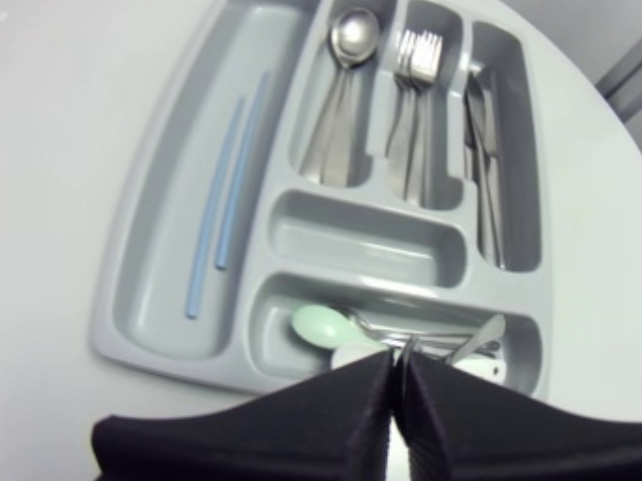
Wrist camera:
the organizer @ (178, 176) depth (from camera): 29 cm
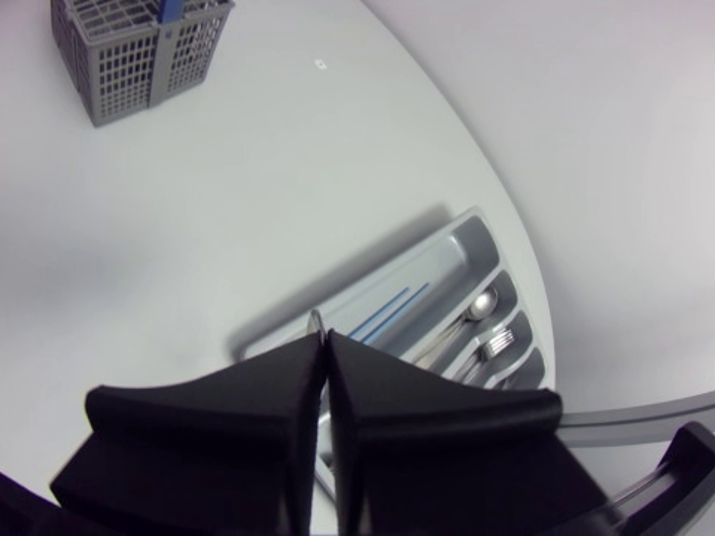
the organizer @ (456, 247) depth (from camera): 48 cm
